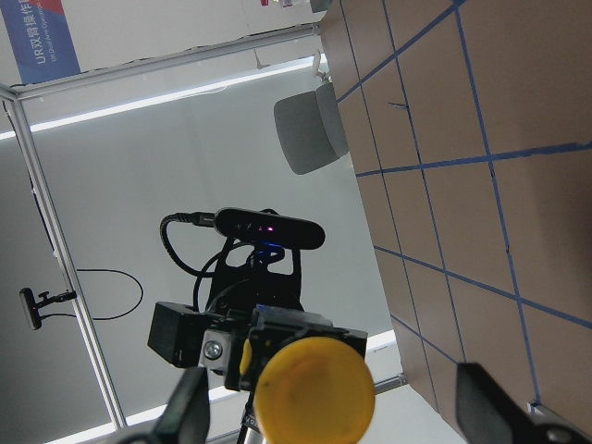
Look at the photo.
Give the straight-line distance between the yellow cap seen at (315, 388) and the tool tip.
approx 0.9 inches
